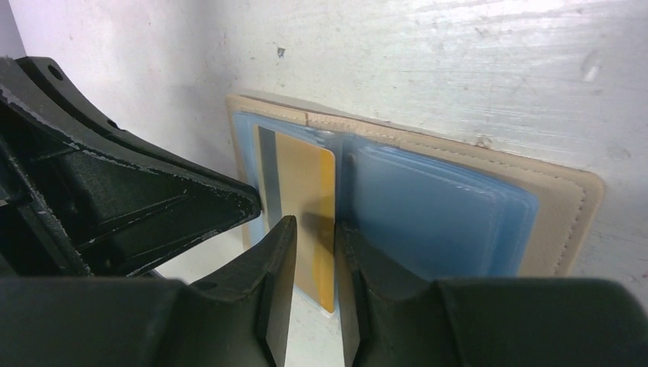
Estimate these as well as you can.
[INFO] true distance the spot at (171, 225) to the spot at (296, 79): 9.1 cm.
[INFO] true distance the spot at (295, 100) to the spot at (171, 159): 6.7 cm.
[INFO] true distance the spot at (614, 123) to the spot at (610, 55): 1.6 cm.
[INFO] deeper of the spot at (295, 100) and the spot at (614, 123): The spot at (295, 100).
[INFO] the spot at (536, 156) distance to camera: 9.5 cm.
